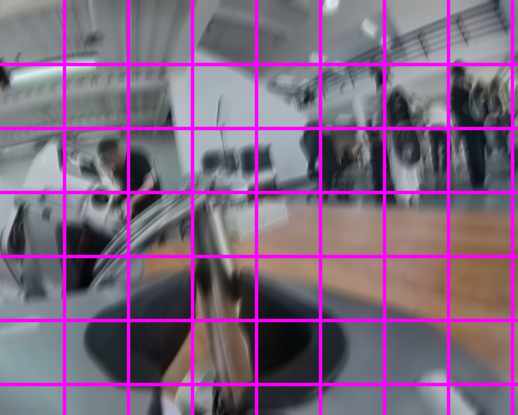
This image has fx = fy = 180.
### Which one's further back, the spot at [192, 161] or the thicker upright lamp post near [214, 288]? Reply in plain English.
The spot at [192, 161] sits farther back.

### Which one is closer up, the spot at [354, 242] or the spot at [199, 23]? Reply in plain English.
Pretty sure it's the spot at [354, 242].

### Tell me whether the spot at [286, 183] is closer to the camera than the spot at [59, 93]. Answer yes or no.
No

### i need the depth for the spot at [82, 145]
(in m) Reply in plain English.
Depth: 3.41 m.

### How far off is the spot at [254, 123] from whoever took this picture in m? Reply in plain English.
3.95 m, roughly.

